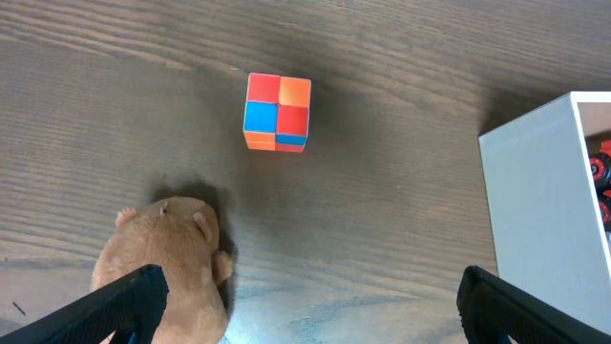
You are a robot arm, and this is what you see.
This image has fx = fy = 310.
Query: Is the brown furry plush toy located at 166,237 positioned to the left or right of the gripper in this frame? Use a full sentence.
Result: The side of the gripper that the brown furry plush toy located at 166,237 is on is the left.
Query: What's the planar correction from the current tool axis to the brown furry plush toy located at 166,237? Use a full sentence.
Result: The alignment correction needed for the brown furry plush toy located at 166,237 in the end effector's frame is 3.4 inches left and 1.9 inches down.
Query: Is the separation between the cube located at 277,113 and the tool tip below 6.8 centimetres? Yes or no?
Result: No.
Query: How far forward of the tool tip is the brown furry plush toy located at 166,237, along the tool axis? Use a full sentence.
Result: The forward distance from the fingertips along the tool axis to the brown furry plush toy located at 166,237 is 3.3 inches.
